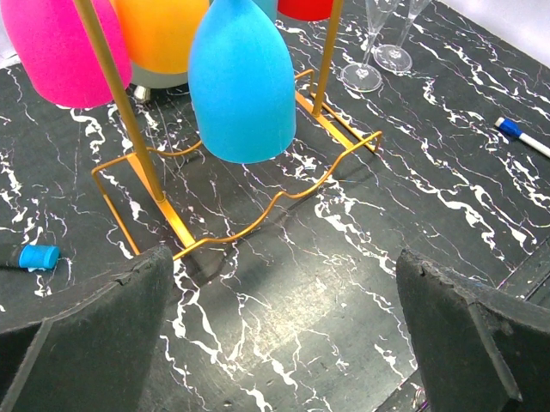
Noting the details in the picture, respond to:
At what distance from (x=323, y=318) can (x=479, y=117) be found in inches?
16.30

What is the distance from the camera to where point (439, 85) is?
60.9cm

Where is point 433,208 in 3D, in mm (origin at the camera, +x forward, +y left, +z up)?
(481, -209, -3)

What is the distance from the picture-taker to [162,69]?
0.338 metres

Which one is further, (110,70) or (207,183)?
(207,183)

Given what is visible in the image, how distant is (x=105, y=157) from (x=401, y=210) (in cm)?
40.2

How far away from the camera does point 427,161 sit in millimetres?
521

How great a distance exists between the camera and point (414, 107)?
1.900 ft

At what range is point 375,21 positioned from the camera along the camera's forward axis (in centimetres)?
53.1

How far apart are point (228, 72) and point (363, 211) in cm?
29.0

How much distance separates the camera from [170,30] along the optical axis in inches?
12.26

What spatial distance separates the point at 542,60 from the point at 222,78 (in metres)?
0.690

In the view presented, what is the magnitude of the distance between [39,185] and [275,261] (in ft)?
1.045

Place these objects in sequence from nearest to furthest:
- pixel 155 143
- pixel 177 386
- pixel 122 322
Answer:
pixel 122 322
pixel 177 386
pixel 155 143

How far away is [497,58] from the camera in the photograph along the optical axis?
0.652 metres

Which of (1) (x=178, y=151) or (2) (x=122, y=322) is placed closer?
(2) (x=122, y=322)

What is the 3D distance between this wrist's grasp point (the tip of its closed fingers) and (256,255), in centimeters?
29.4

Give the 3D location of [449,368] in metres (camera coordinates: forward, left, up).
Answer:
(0.099, -0.048, -0.045)

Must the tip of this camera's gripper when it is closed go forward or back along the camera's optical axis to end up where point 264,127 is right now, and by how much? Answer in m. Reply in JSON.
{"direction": "forward", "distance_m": 0.122}

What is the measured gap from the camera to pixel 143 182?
17.48 inches

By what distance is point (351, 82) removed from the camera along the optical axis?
0.602 m

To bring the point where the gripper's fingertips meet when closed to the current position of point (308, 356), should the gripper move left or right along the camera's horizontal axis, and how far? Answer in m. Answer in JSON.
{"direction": "right", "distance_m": 0.031}

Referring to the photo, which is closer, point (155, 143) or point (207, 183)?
point (207, 183)

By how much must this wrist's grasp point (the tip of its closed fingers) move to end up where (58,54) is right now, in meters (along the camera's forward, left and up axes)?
(0.131, 0.164, 0.132)

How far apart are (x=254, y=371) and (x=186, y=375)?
0.221 ft

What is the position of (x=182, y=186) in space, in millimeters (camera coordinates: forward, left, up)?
(488, 119, 25)

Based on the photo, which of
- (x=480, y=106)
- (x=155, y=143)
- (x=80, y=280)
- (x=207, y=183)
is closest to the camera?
(x=80, y=280)
